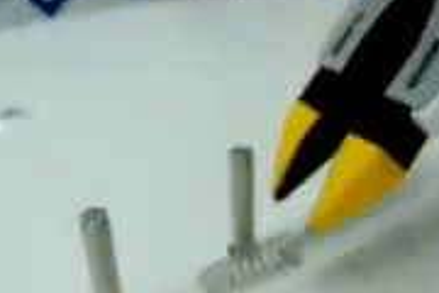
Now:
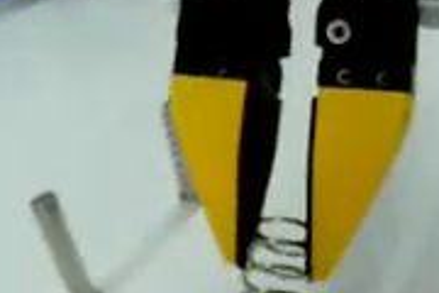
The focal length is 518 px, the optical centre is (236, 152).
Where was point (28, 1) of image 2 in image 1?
out of view
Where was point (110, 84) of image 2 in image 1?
[262, 84]
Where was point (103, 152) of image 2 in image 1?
[257, 138]
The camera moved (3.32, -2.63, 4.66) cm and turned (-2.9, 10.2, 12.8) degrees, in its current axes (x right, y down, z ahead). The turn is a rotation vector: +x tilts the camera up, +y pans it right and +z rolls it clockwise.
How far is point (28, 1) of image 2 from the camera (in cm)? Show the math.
In image 1: out of view, so can't triangulate
Depth: about 235.9 cm
